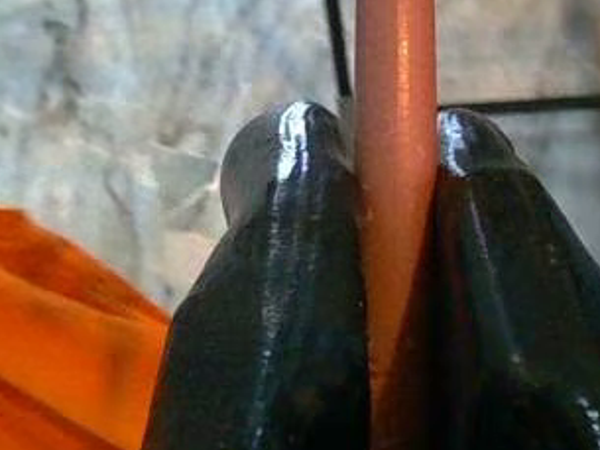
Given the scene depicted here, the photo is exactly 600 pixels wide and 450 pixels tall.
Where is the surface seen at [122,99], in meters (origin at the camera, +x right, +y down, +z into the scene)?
(-0.219, -0.156, 0.977)

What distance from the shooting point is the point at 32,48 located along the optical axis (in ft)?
3.44

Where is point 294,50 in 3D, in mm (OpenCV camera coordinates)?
(-8, -216, 966)

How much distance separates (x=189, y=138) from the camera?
932 millimetres

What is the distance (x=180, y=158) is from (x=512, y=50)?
0.41m

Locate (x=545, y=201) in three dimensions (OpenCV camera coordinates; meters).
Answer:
(0.022, -0.002, 0.072)

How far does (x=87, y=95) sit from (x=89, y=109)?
0.02 m

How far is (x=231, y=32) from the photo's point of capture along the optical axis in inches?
39.30

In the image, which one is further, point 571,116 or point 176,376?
point 571,116

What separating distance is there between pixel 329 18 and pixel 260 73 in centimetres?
18.5

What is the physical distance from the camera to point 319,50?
3.145ft

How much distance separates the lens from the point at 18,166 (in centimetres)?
95.6

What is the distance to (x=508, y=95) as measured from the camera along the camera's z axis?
88.1cm

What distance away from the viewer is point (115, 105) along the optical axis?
97.6 centimetres

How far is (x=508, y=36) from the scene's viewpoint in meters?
0.92

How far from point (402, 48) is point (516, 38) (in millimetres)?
889

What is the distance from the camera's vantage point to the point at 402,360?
0.242ft

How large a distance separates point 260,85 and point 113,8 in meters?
0.26
